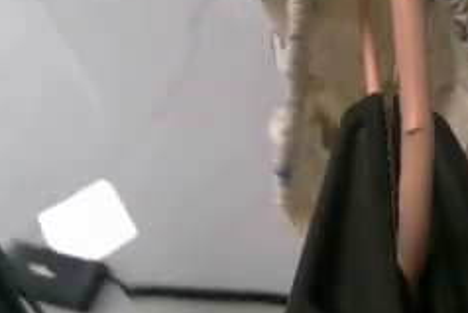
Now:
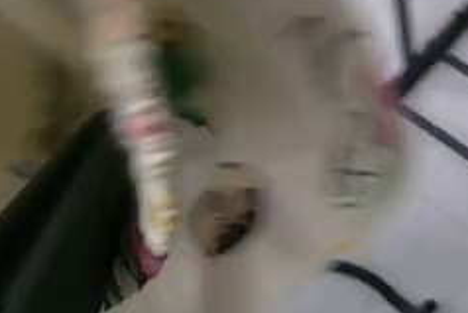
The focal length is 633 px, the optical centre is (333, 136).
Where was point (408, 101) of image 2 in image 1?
hidden
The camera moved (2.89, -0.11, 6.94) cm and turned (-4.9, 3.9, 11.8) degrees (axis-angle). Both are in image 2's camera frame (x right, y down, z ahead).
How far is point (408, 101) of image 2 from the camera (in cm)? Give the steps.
Match in image 1: hidden, so can't triangulate
Estimated depth ≈ 120.7 cm
